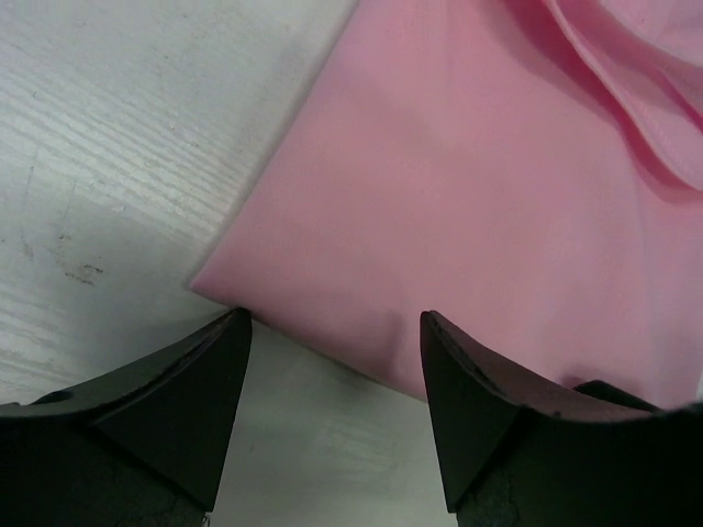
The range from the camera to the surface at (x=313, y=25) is 156 mm.
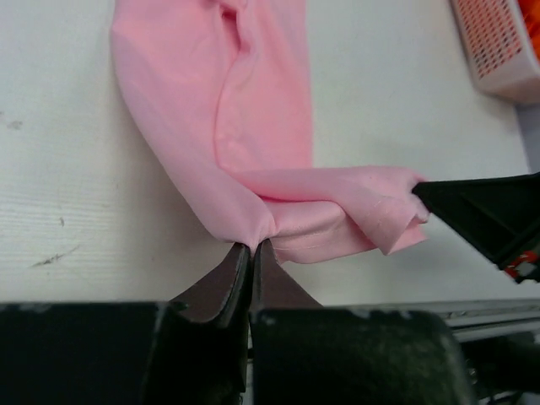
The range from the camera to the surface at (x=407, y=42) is 542 mm.
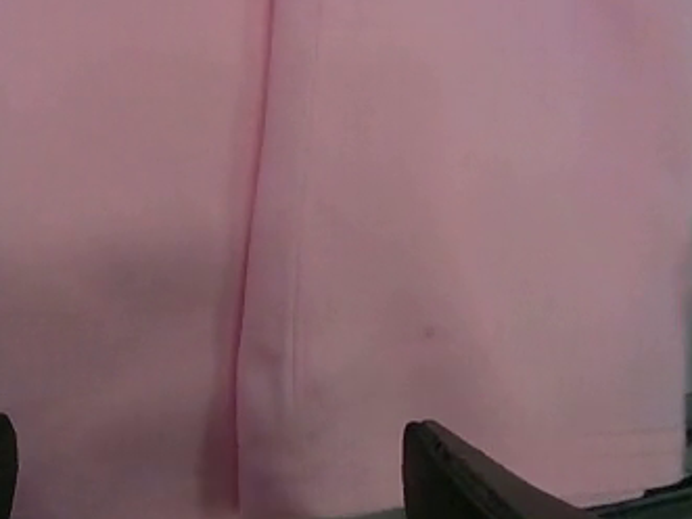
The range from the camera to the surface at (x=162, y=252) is 183 mm.
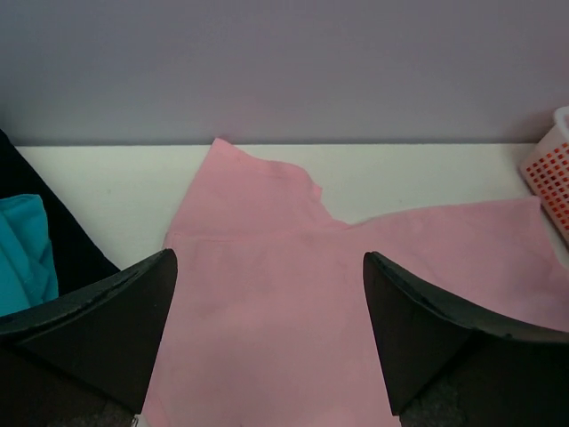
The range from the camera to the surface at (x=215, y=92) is 322 mm.
